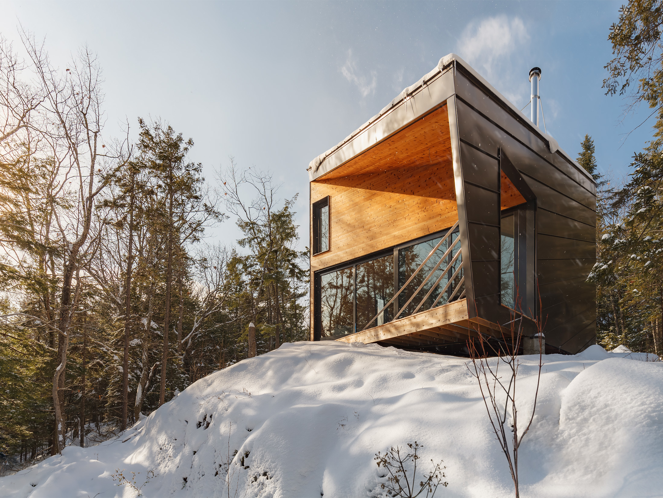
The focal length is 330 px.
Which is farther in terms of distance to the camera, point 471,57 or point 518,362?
point 471,57

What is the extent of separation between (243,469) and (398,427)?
1838mm

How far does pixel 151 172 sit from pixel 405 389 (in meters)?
12.4

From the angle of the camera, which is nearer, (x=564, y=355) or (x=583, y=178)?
(x=564, y=355)

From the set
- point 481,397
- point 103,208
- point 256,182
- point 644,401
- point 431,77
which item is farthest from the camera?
point 256,182

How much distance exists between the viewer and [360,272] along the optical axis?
9613mm

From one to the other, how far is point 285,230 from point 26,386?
1019 centimetres

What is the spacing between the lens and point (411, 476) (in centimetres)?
269

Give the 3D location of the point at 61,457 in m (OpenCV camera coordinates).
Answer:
(-5.26, 4.05, 6.11)

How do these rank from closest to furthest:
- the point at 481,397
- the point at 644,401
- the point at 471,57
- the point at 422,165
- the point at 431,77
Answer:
1. the point at 644,401
2. the point at 481,397
3. the point at 431,77
4. the point at 422,165
5. the point at 471,57

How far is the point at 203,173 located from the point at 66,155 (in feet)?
14.7

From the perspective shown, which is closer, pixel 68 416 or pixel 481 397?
pixel 481 397

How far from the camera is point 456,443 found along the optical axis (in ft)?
9.03

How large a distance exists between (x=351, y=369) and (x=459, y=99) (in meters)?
4.73

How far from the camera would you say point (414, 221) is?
26.9 feet

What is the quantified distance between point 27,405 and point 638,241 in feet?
47.3

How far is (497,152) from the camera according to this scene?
6.19 metres

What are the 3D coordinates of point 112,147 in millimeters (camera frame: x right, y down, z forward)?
(-8092, -3744, 11698)

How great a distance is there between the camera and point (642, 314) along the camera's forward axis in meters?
14.0

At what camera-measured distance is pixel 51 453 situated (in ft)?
36.1

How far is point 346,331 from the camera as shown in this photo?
9.63 meters

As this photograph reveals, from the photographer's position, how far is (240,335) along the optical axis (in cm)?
1461

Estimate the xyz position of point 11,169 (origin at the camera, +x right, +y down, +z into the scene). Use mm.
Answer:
(-7281, -1815, 7090)
